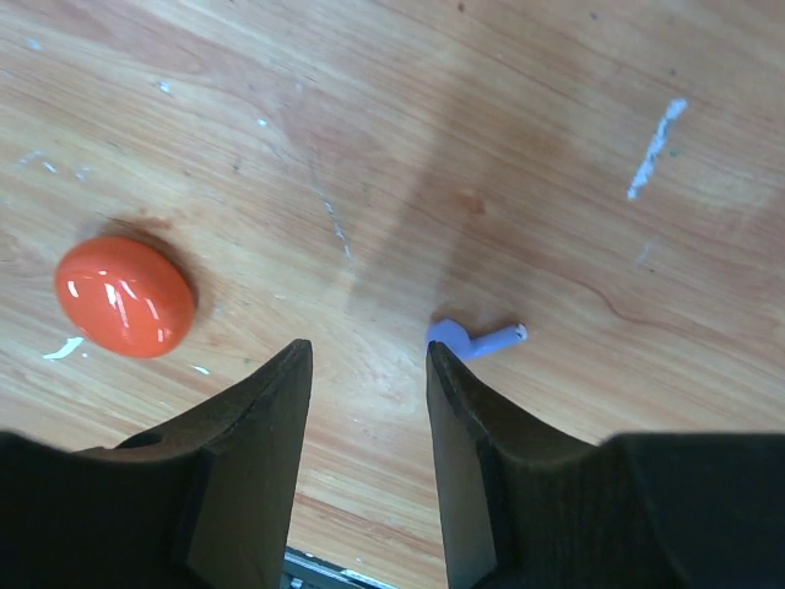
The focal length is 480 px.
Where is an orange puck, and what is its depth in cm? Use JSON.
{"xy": [120, 291], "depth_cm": 15.9}
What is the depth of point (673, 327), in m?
0.147
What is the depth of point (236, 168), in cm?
14.5
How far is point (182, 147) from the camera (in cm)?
14.5
